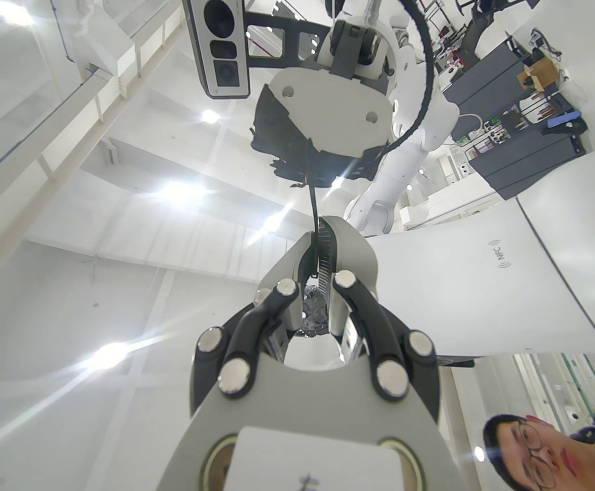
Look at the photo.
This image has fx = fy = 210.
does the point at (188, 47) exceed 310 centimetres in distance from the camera yep
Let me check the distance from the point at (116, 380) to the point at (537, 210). 541 centimetres
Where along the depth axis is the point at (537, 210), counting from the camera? 24 centimetres
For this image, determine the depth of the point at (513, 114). 392 centimetres
